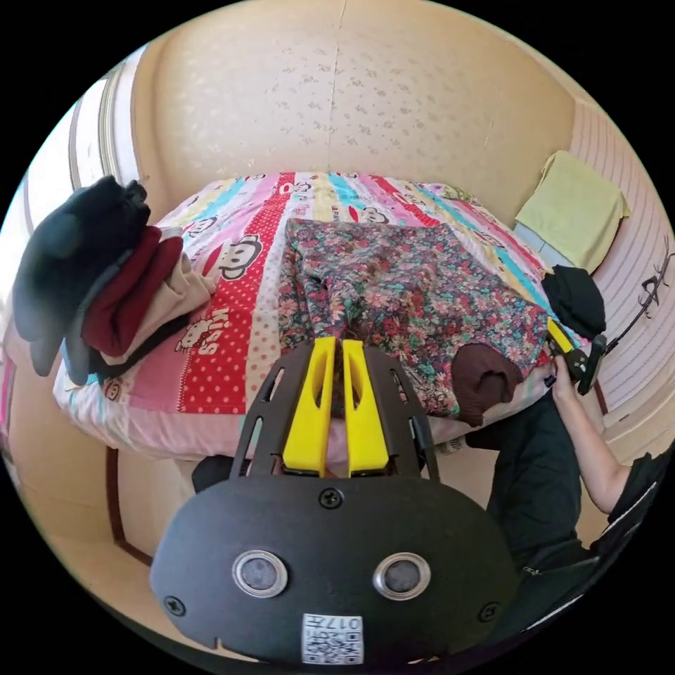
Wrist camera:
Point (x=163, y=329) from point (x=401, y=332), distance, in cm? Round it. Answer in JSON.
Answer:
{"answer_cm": 43}
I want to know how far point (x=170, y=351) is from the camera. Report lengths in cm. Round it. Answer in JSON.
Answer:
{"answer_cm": 28}
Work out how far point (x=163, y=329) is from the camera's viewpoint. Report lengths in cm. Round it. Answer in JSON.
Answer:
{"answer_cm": 29}
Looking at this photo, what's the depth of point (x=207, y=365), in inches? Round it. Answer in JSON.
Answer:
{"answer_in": 11}
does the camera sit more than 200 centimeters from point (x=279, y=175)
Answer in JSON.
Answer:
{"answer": false}
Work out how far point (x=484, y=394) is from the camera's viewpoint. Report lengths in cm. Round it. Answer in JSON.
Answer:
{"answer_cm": 27}
